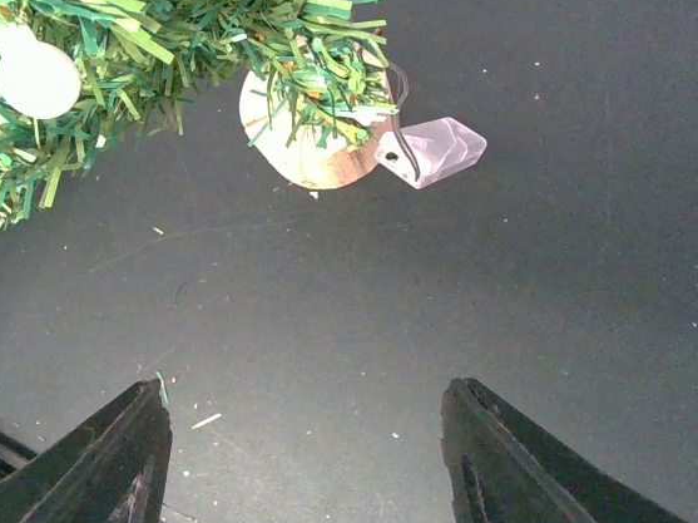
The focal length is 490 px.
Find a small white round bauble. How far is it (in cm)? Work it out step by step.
Location: (39, 82)
Edges: (9, 103), (49, 44)
Apparent size = sqrt((49 - 9)**2 + (103 - 44)**2) = 71 px
Actual size ~ 1.5 cm
Distance from the camera = focal length * actual size / apparent size = 490 * 1.5 / 71 = 10.4 cm
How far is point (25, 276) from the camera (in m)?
0.403
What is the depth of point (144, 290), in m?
0.363
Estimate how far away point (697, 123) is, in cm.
27.6
